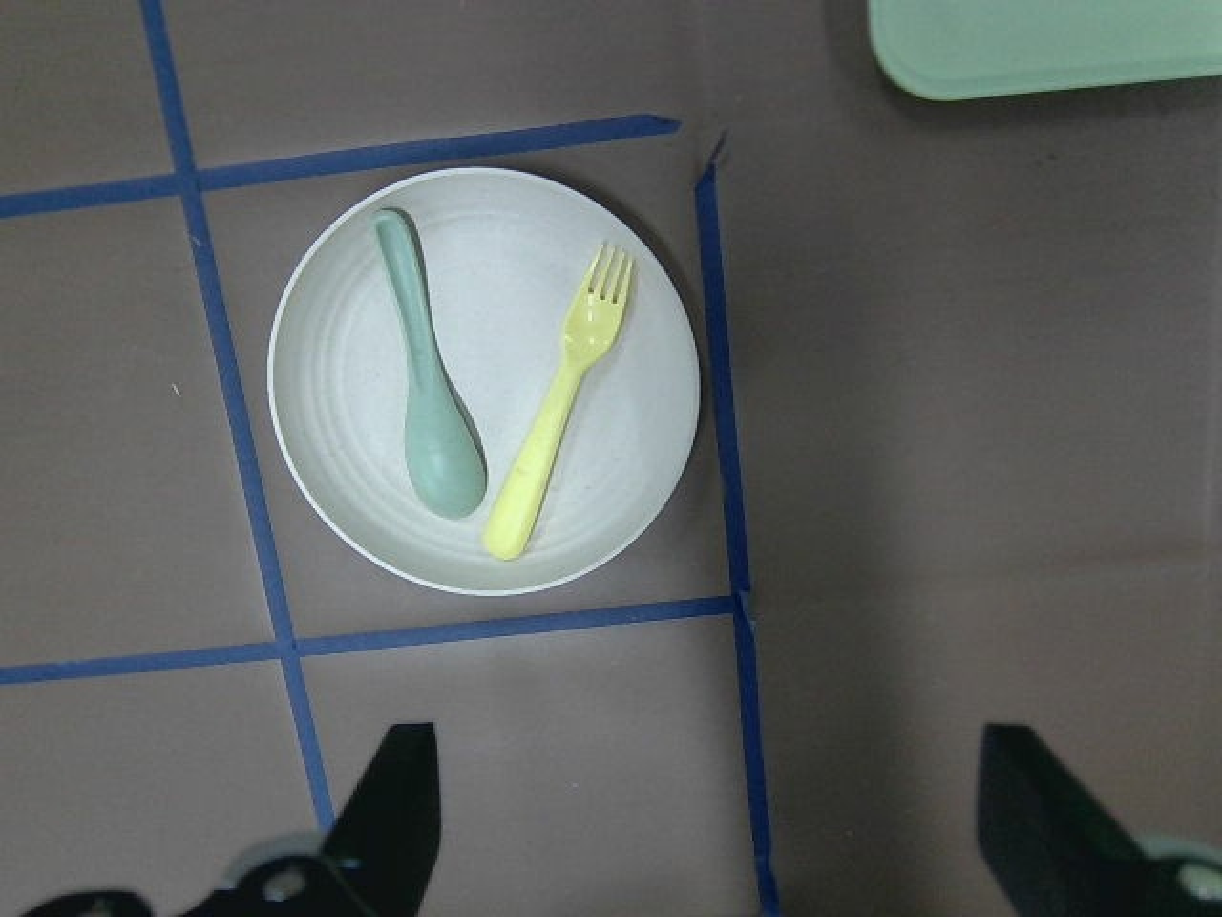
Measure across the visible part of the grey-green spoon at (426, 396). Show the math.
Real span: about 15.0 cm
Endpoints: (376, 215), (460, 517)
Span in pixels = sqrt((460 - 376)^2 + (517 - 215)^2) = 313 px
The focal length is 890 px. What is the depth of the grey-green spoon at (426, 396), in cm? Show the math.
Distance = focal length * real span / span in pixels = 890 * 15.0 / 313 = 42.7 cm
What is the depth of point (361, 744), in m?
0.490
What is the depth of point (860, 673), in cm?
47.8
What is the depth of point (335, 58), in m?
0.406
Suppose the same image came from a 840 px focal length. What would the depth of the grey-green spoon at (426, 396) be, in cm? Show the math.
Distance = focal length * real span / span in pixels = 840 * 15.0 / 313 = 40.3 cm
